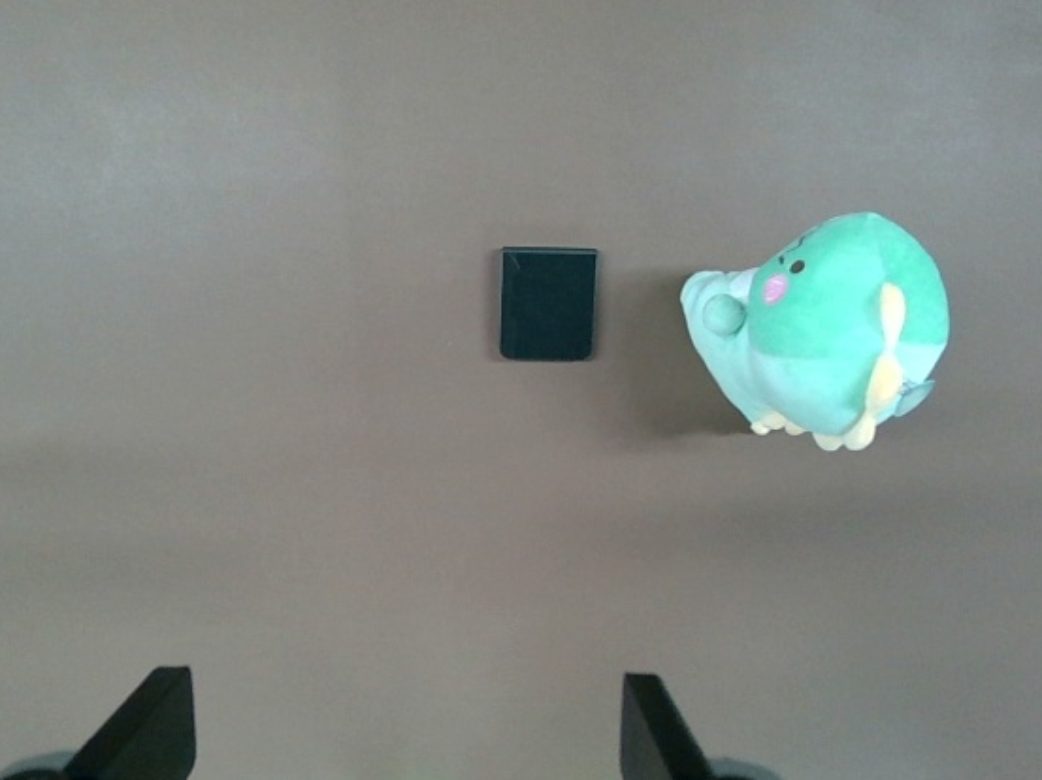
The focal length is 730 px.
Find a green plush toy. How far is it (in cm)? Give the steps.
Position in the image: (824, 338)
Edge pixels: (790, 244), (870, 441)
Size in the image = √((870 - 790)² + (441 - 244)²) = 213 px
True size ≈ 12.1 cm
Depth = focal length · true size / size in the image = 730 · 12.1 / 213 = 41.5 cm
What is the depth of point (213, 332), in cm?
57.5
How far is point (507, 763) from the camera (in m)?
0.665
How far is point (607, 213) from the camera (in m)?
0.547
